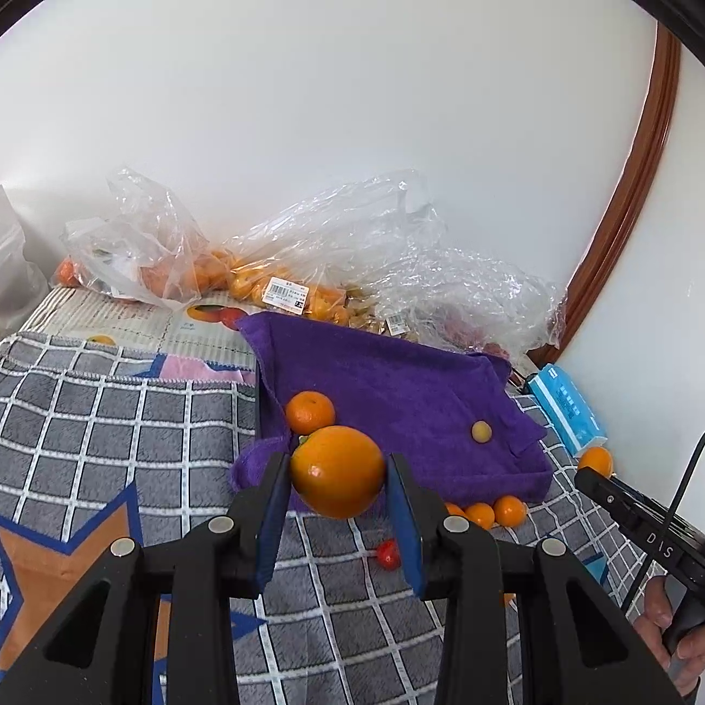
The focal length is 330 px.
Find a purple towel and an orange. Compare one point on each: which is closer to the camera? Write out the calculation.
Purple towel: at (416, 400), depth ≈ 38.2 cm
Orange: at (338, 468), depth ≈ 10.5 cm
Comparison: 10.5 < 38.2
Answer: orange
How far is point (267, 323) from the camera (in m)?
0.338
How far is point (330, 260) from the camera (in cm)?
42.5
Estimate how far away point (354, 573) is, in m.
0.204
